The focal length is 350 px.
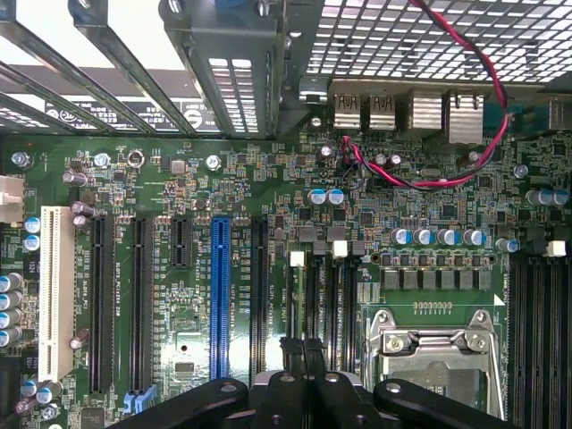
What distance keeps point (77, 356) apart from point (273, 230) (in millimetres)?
123

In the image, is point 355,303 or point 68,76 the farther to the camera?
point 355,303

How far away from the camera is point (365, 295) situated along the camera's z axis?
0.192 m

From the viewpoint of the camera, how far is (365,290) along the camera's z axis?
19.3 cm

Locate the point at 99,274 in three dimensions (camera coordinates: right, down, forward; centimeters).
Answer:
(-9.7, 2.9, 18.3)

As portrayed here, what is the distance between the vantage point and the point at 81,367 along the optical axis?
0.185 metres

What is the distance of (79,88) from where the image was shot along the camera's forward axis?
12.3cm

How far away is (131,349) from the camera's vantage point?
18.5 cm

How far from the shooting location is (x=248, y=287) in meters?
0.190

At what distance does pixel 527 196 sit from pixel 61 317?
25.9 centimetres

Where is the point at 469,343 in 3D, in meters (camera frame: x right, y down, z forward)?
(0.101, 0.069, 0.191)

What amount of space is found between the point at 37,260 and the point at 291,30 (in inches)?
6.59

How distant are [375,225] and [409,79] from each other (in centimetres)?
7.6

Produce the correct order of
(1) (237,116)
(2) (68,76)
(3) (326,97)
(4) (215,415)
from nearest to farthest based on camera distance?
(4) (215,415), (2) (68,76), (1) (237,116), (3) (326,97)

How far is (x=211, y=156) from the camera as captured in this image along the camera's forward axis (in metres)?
0.188

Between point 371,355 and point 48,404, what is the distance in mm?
174

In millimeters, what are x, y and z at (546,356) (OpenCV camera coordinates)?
(147, 77, 195)

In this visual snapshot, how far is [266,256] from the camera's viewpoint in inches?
7.37

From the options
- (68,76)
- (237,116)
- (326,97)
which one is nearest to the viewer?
(68,76)

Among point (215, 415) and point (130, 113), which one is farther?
point (130, 113)

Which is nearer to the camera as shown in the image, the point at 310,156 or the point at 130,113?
the point at 130,113

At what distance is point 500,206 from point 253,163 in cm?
14.1

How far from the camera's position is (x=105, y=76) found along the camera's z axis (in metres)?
0.112
